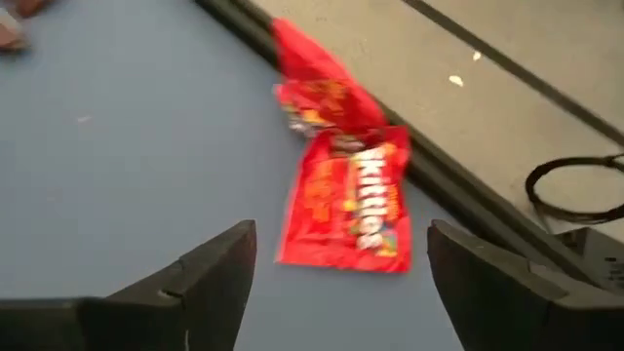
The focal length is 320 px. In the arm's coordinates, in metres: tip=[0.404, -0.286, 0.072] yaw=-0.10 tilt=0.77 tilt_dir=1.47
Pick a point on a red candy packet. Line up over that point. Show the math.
Red candy packet: pixel (347, 203)
Spot straight below the gripper: (333, 258)
Gap right in the picture ≈ 0.007 m
Gap up in the picture ≈ 0.028 m
Picture right, in the arm's axes = (cos(yaw), sin(yaw)) = (cos(-0.10), sin(-0.10)) = (0.995, -0.100)
Picture up, in the arm's axes = (-sin(yaw), cos(yaw)) = (0.100, 0.995)
Move = gap right * picture right + gap up * picture up = 0.007 * (0.995, -0.100) + 0.028 * (0.100, 0.995) = (0.010, 0.027) m
New position = tip + move = (0.404, -0.286) + (0.010, 0.027) = (0.414, -0.259) m
Distance to move = sqrt(0.010^2 + 0.027^2) = 0.029 m
Lined up before moving (within 0.02 m)? 0.029 >= 0.02, so no
